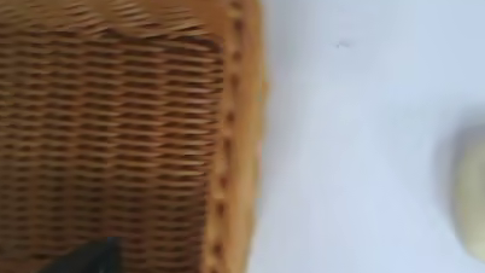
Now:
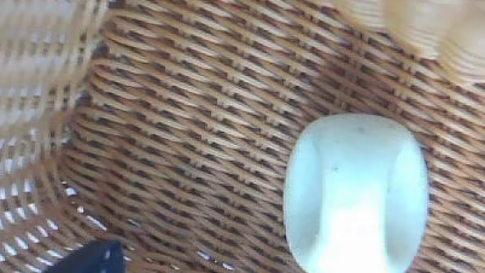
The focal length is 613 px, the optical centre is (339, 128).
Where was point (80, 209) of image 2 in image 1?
out of view
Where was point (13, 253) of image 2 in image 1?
out of view
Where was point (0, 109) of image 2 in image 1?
out of view
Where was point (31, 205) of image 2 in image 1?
out of view
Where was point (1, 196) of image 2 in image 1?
out of view
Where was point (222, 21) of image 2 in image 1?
out of view
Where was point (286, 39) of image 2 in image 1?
out of view
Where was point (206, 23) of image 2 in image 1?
out of view
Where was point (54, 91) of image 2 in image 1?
out of view
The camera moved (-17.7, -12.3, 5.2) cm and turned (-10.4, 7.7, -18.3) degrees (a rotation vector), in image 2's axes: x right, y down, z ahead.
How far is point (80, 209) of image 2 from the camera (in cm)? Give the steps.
In image 1: out of view, so can't triangulate
Estimated depth ≈ 25.4 cm
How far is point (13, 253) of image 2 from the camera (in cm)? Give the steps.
In image 1: out of view, so can't triangulate
Estimated depth ≈ 23.0 cm
